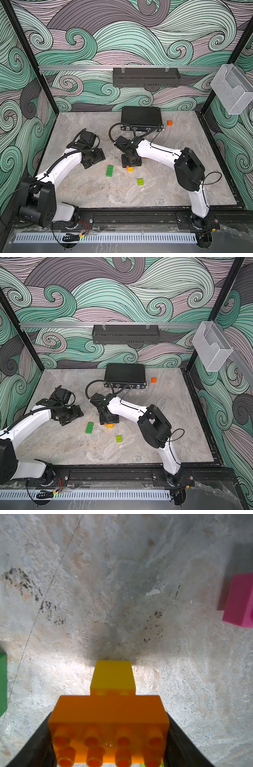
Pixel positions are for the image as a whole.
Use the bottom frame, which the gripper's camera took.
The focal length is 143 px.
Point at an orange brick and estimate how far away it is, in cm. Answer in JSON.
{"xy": [110, 711], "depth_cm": 7.7}
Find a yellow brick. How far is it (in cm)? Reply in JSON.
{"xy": [113, 675], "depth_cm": 10.9}
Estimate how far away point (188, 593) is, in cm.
11.5
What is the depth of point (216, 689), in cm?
14.3
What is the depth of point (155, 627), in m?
0.12
